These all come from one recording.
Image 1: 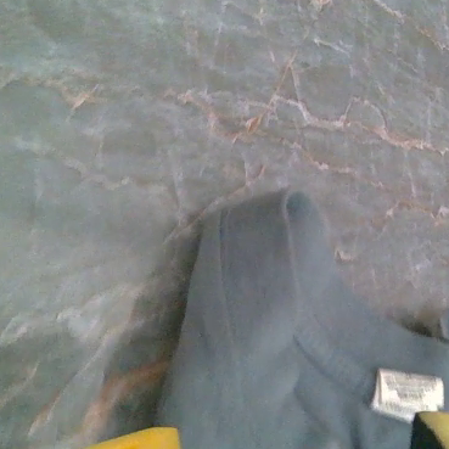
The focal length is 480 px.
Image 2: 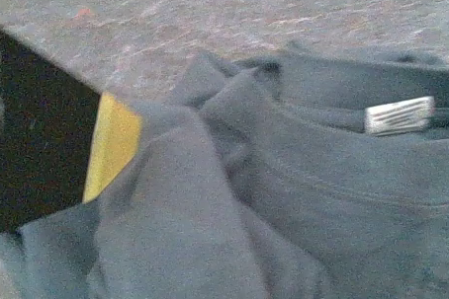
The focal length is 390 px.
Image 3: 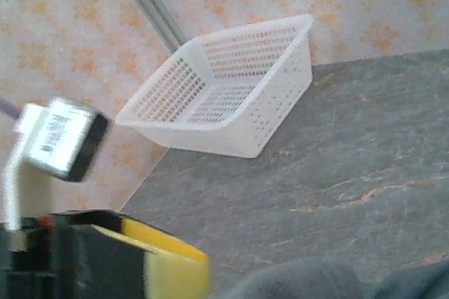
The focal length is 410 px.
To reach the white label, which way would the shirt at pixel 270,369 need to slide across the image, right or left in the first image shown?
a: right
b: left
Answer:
a: right
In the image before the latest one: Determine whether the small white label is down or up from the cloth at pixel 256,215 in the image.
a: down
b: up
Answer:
b: up
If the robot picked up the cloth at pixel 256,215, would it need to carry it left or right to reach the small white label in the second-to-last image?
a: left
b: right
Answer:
b: right
